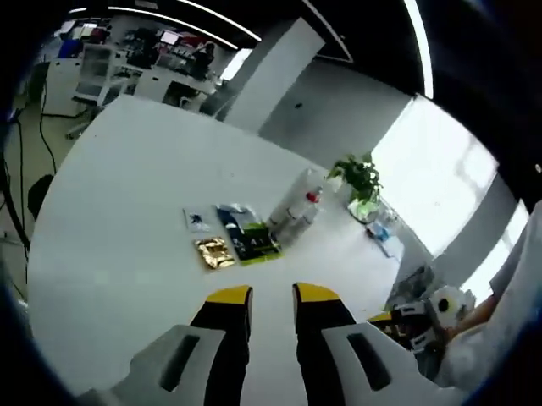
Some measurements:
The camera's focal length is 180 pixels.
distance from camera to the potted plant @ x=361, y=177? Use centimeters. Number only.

105.2

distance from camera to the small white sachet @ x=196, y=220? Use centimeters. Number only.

32.3

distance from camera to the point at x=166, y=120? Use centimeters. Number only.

56.7

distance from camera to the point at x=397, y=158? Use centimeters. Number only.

205.5

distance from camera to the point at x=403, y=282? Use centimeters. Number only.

181.0

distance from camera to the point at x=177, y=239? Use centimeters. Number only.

26.4

